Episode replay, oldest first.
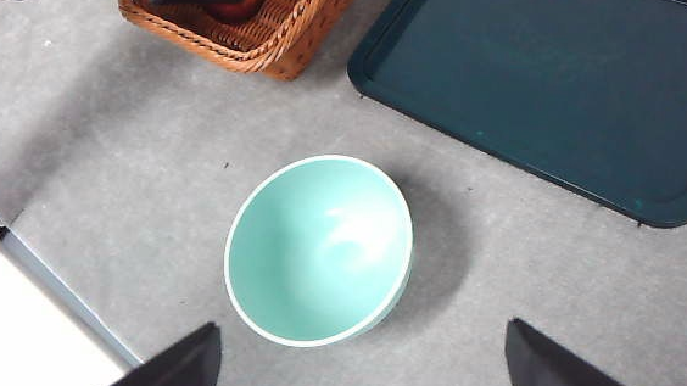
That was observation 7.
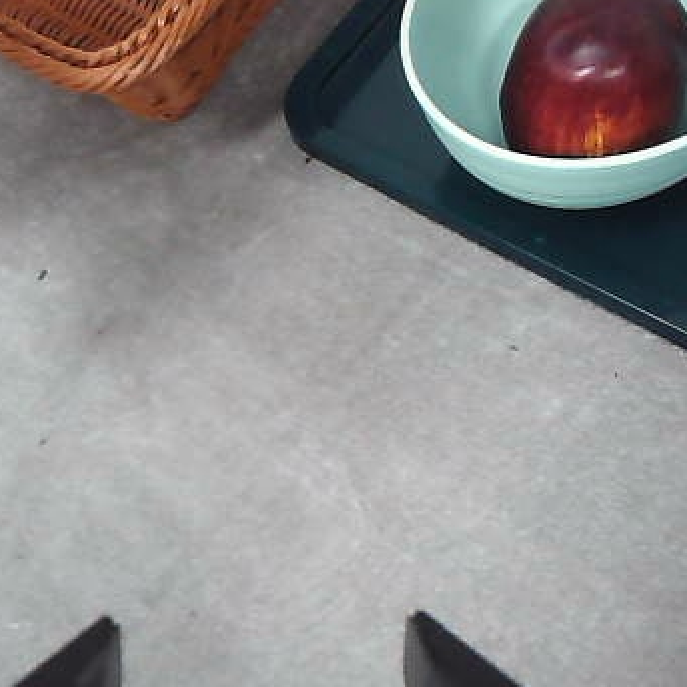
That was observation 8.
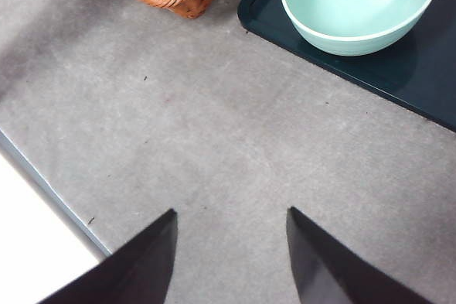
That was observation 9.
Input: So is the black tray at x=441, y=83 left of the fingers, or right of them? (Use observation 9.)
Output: right
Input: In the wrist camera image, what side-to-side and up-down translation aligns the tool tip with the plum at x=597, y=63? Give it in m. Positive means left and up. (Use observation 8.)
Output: (-0.102, +0.076)
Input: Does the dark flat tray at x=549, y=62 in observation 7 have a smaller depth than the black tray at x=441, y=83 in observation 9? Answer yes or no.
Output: No
